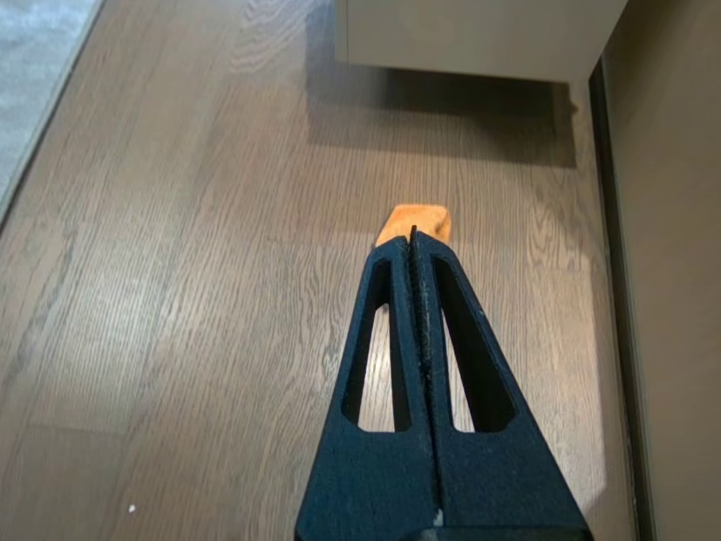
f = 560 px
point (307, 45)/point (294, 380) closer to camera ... point (294, 380)
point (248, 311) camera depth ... 78.0 centimetres
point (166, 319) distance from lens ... 77.3 centimetres
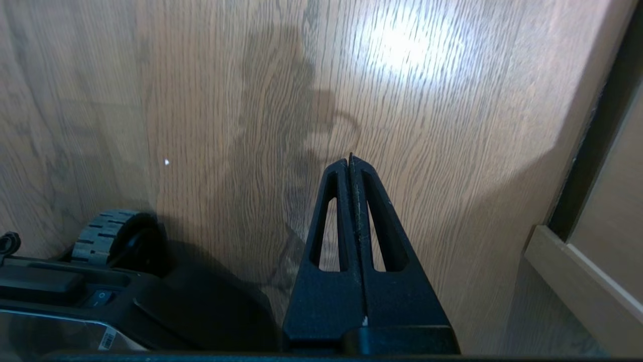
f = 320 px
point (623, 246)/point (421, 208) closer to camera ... point (623, 246)
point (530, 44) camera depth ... 42.2 centimetres
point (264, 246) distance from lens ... 55.2 centimetres
